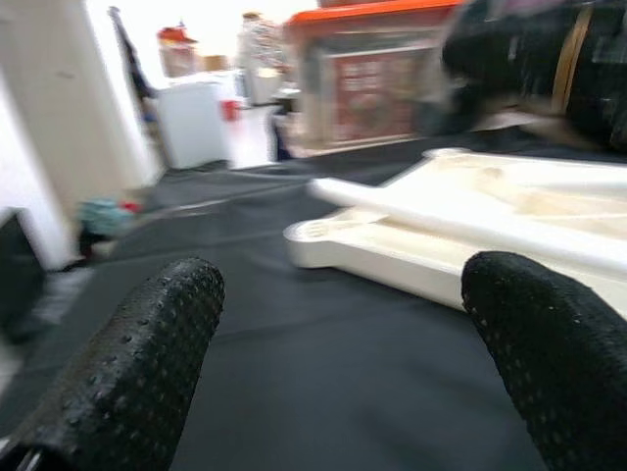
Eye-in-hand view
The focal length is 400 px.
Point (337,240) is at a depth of 41 centimeters.
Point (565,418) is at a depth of 7 centimeters.
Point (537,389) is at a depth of 7 centimeters.
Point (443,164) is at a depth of 56 centimeters.
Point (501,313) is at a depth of 8 centimeters.
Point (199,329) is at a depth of 8 centimeters.
